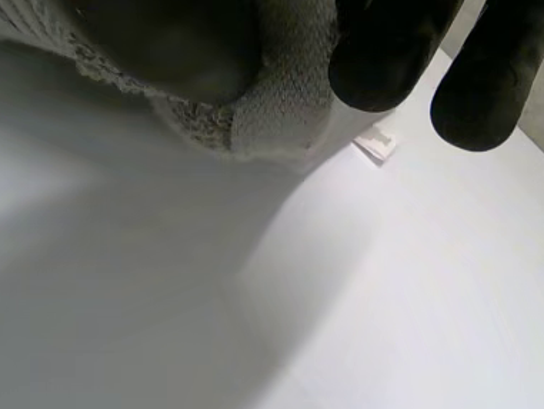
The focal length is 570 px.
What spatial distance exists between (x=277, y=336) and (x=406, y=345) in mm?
70

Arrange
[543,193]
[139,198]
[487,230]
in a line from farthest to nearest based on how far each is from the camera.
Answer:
[543,193] > [487,230] > [139,198]

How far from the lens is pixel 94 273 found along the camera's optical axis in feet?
0.566

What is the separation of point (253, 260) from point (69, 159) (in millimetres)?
76

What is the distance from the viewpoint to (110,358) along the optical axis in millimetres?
160

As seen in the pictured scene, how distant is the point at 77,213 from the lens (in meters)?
0.182

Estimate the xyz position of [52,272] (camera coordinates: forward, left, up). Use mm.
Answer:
(164, 62, -19)

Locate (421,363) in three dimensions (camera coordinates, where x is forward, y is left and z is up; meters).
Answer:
(0.243, -0.064, -0.067)

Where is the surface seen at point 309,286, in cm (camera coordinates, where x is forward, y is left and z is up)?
(22.9, -1.5, -3.3)

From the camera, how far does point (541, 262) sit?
40.0 centimetres

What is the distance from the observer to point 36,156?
0.611 ft

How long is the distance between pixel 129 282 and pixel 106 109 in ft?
0.252

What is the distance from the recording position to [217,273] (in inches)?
8.02

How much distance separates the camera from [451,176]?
398mm

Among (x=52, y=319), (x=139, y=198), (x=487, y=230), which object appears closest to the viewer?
(x=52, y=319)

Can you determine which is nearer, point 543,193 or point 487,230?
point 487,230

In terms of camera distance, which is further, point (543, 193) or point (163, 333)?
point (543, 193)

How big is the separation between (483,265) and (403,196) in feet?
0.214

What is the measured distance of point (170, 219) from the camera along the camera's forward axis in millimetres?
205

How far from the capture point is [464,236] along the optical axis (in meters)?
0.346

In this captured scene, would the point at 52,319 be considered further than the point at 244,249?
No

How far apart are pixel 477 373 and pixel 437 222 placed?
0.100 m

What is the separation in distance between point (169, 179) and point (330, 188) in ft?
0.317
